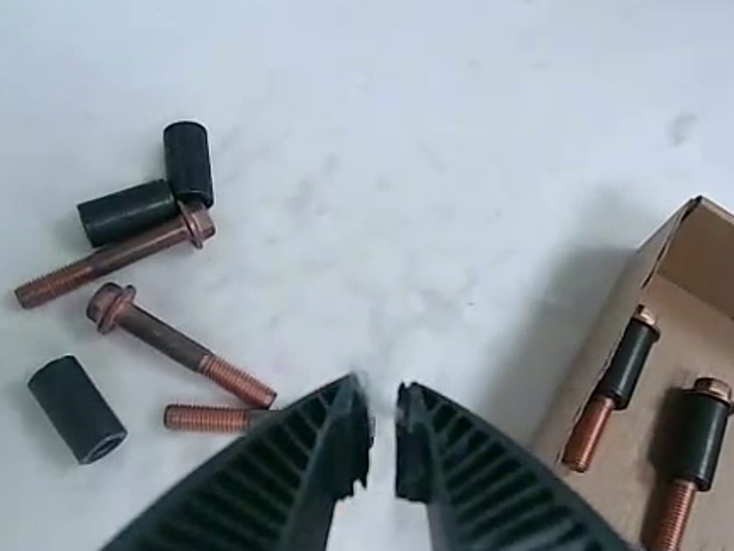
In this picture, how far from the camera is the spot at (102, 221)? (Unit: centimetres) No need to be exact. Number only. 29
What's the z-distance of the spot at (646, 254) from the camera? (Unit: centimetres) No need to be exact. Number only. 30
What is the depth value of the spot at (247, 391)? (Unit: centimetres) No need to be exact. Number only. 28
Tell me the distance from the viewpoint to the spot at (0, 216). (Unit: centimetres) No need to be exact. Number only. 30
Please estimate how far the spot at (0, 216) lies from the spot at (102, 221). (Unit: centimetres) No need to be exact. Number only. 4
